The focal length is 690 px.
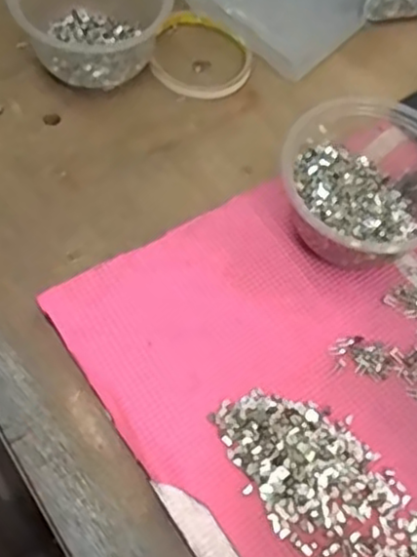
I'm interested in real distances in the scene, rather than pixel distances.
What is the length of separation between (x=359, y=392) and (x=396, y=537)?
8.9 cm

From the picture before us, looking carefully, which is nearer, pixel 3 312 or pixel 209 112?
pixel 3 312

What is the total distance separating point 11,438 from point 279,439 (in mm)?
159

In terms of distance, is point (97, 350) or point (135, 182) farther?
point (135, 182)

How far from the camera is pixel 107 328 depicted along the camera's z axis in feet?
1.429

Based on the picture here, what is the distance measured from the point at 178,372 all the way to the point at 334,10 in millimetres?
355

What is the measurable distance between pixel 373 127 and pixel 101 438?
30.8 centimetres

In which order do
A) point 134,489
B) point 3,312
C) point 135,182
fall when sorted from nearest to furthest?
point 134,489 → point 3,312 → point 135,182

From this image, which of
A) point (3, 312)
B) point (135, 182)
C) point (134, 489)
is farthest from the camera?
point (135, 182)

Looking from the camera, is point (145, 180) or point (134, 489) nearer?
point (134, 489)

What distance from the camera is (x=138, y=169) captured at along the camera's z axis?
0.503m

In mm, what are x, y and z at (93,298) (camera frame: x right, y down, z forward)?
(-74, 13, 444)

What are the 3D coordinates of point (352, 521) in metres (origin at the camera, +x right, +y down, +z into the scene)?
(0.083, 0.140, 0.388)

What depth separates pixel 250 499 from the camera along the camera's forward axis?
389mm

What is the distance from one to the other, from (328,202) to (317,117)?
5.8cm

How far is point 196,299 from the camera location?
0.451 m

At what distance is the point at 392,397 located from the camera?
429 millimetres

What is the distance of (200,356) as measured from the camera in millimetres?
431

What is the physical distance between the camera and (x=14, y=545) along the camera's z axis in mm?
960

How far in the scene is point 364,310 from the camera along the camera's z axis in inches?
18.03

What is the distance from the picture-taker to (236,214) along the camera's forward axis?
1.605ft

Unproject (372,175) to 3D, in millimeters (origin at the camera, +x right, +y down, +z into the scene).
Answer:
(114, -70, 484)

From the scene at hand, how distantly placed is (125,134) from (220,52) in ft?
0.394
